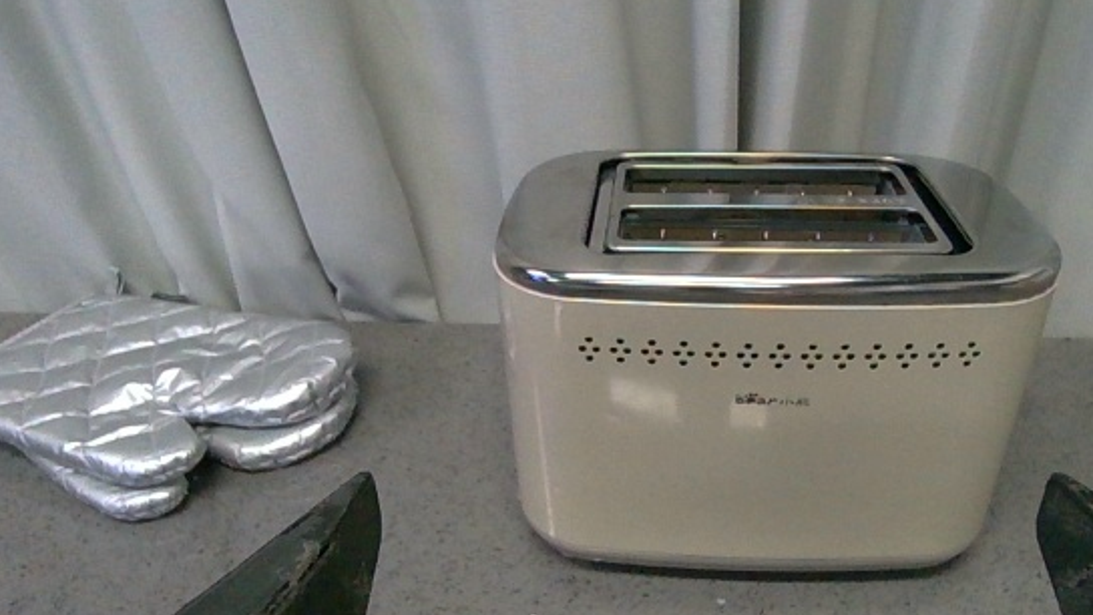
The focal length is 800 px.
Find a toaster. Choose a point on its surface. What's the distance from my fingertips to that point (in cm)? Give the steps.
Where the fingertips would meet: at (690, 494), depth ~ 10.0 cm
Toaster: at (772, 350), depth ~ 33.4 cm
Forward = object depth - fingertip depth = 33.4 - 10.0 = 23.4 cm
Right of the fingertips ~ 5.3 cm
Down from the fingertips ~ -0.8 cm
Straight-line distance = sqrt(forward**2 + right**2 + down**2) = sqrt(23.4**2 + 5.3**2 + (-0.8)**2) = 24.0 cm
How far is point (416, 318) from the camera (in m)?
0.635
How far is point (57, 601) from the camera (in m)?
0.407
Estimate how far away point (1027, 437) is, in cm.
51.1
